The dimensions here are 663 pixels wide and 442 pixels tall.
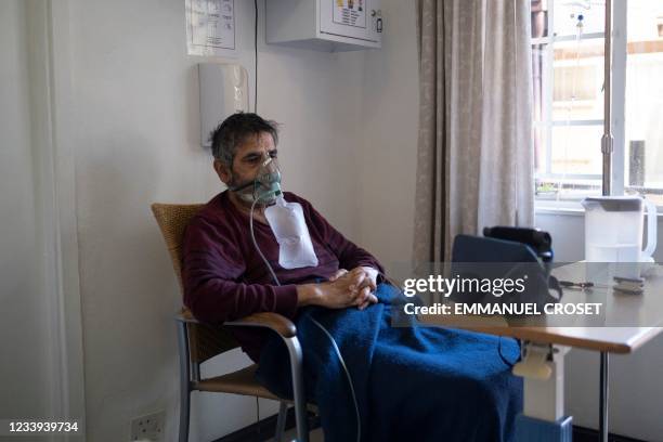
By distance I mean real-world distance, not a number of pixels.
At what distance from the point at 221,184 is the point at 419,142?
795 millimetres

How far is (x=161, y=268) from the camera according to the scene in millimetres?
2352

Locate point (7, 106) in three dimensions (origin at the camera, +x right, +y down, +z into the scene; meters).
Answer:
(-0.88, -0.31, 1.96)

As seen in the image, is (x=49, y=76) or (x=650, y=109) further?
(x=650, y=109)

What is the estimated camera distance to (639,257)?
6.61ft

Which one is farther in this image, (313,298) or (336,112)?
(336,112)

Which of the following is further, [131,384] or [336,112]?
[336,112]

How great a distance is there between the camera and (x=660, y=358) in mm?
2498

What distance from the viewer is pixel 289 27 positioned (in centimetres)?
262

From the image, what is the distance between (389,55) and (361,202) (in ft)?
2.11

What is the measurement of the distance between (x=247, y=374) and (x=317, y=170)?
107cm

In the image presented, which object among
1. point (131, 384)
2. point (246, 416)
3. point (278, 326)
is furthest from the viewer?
point (246, 416)

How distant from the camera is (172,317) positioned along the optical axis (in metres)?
2.39

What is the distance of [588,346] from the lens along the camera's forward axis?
4.40ft

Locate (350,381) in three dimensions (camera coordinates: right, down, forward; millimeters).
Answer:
(47, 399, 1791)

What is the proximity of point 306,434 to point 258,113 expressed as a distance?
1.26 meters

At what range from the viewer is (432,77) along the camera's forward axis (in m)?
2.76

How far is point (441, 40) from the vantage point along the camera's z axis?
2.73m

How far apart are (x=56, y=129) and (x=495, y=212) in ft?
5.03

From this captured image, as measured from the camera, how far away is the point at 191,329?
214cm

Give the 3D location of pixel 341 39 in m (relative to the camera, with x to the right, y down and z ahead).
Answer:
(0.04, -0.68, 2.70)

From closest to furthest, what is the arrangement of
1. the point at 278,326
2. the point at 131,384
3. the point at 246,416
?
the point at 278,326
the point at 131,384
the point at 246,416

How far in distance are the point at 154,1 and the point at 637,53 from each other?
167 cm
